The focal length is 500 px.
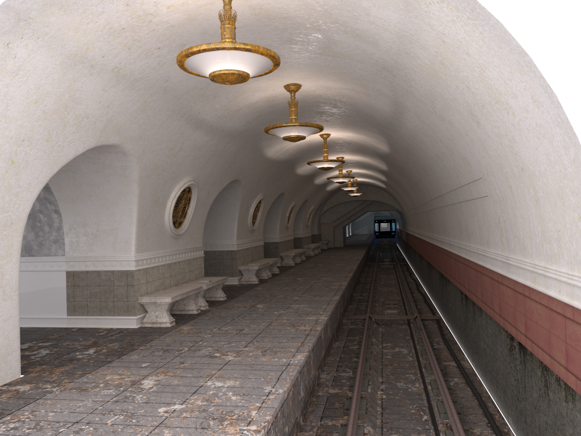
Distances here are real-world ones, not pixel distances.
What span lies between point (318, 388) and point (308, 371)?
1.88 metres

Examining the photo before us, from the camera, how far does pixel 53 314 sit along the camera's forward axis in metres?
8.76

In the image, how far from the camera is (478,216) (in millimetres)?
7355

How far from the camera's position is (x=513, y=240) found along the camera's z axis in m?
5.57

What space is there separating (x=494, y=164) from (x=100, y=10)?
4335 mm

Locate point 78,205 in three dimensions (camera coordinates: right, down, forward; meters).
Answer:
(-3.61, -0.22, 8.54)

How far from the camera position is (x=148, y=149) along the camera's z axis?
25.9 feet

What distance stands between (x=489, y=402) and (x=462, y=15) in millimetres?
5785

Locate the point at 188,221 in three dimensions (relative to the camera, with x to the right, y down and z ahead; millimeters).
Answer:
(-2141, 65, 10518)

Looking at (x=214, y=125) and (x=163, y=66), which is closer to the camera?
(x=163, y=66)

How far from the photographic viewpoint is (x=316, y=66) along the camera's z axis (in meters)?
7.37

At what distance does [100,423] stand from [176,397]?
0.81m

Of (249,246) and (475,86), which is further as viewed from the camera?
(249,246)

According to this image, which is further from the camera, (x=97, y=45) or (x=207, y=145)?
(x=207, y=145)

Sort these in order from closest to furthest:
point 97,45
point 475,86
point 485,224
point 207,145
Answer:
1. point 475,86
2. point 97,45
3. point 485,224
4. point 207,145

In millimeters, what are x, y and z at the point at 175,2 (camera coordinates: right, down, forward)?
(-1161, -2176, 5085)

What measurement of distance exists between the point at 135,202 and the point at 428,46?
17.8 ft

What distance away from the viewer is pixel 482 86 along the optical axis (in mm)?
4471

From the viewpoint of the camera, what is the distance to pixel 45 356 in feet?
22.0

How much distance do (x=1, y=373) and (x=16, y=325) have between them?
0.53 m

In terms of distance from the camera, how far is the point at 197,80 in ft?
23.5

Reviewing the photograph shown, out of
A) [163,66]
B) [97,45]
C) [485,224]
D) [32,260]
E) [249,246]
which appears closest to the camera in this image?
[97,45]

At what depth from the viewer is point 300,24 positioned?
5.80m
